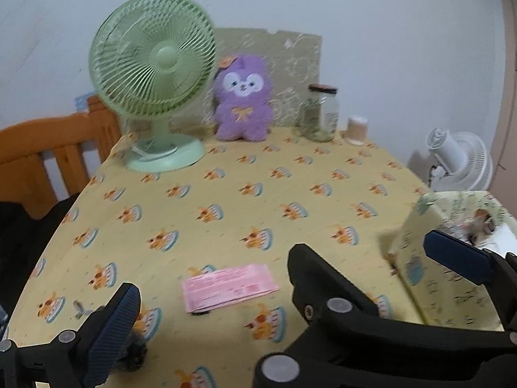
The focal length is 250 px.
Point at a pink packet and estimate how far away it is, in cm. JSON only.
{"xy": [221, 288], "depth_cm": 23.2}
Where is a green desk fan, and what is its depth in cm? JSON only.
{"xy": [152, 55], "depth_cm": 28.7}
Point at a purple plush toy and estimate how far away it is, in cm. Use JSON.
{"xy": [241, 86], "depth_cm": 50.5}
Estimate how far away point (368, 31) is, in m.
0.47
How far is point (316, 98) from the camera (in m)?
0.51
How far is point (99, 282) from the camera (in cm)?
24.6
